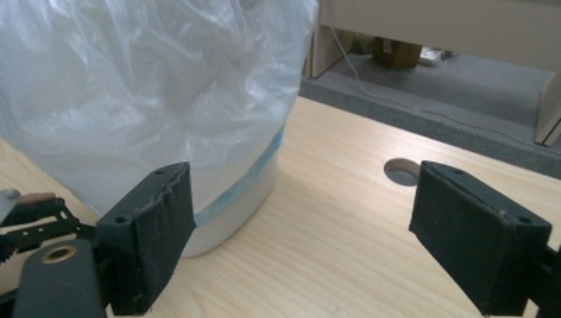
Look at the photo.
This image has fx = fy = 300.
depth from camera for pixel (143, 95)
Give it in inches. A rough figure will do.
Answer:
The camera is 6 in from pixel (143, 95).
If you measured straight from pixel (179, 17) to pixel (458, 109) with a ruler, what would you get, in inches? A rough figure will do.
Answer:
69 in
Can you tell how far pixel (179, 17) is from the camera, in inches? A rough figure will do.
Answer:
About 6 in from the camera.
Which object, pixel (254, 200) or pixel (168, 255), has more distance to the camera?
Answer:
Pixel (254, 200) sits farther back.
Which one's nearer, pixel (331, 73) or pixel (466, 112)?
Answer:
It looks like pixel (466, 112) is nearer.
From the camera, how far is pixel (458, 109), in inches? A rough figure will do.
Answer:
Pixel (458, 109) sits about 62 in away.
